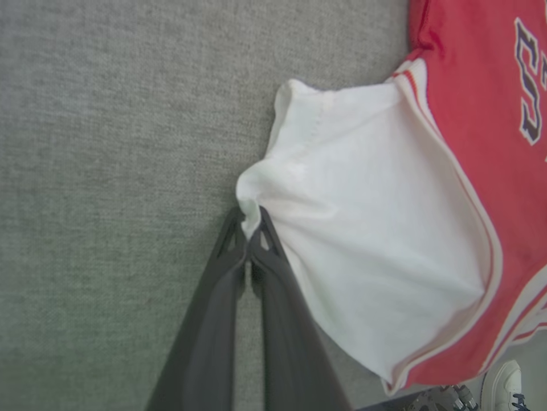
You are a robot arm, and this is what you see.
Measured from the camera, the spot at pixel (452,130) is 13.7 cm away.
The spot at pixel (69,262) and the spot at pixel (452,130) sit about 16.5 cm from each other.
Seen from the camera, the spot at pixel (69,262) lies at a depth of 7.8 cm.
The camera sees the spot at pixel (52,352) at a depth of 8.0 cm.
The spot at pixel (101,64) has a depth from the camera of 7.4 cm.
